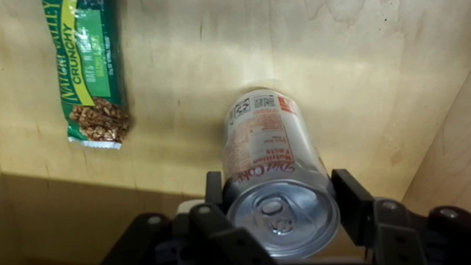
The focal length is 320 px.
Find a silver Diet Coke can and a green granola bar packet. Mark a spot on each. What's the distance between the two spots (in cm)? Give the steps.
Silver Diet Coke can: at (264, 132), depth ~ 17.1 cm
Green granola bar packet: at (89, 66), depth ~ 19.0 cm
Offset across the image ~ 10.9 cm
Depth offset = 19.0 - 17.1 = 1.9 cm
Straight-line distance = sqrt(offset across the image**2 + depth offset**2) = sqrt(10.9**2 + 1.9**2) = 11.1 cm
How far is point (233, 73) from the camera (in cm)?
21.7
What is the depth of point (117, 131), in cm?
21.8
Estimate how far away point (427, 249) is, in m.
0.116
